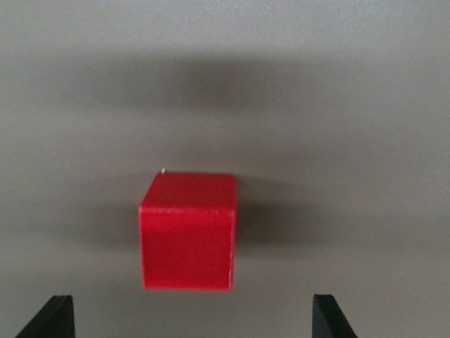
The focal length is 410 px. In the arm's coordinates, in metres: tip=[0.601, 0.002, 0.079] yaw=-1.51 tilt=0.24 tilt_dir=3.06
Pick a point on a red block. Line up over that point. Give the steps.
Red block: pixel (186, 230)
Spot straight below the gripper: (201, 247)
Error right in the image ≈ -0.007 m
Error up in the image ≈ 0.010 m
Image right, in the arm's axes = (cos(yaw), sin(yaw)) = (cos(-1.51), sin(-1.51)) = (0.061, -0.998)
Image up, in the arm's axes = (-sin(yaw), cos(yaw)) = (0.998, 0.061)
Move = error right * image right + error up * image up = -0.007 * (0.061, -0.998) + 0.010 * (0.998, 0.061) = (0.010, 0.008) m
Goal = tip + move = (0.601, 0.002) + (0.010, 0.008) = (0.611, 0.010) m
Distance to move = sqrt(0.010^2 + 0.008^2) = 0.013 m
Lined up to begin with (within 0.02 m)? 0.013 < 0.02, so yes
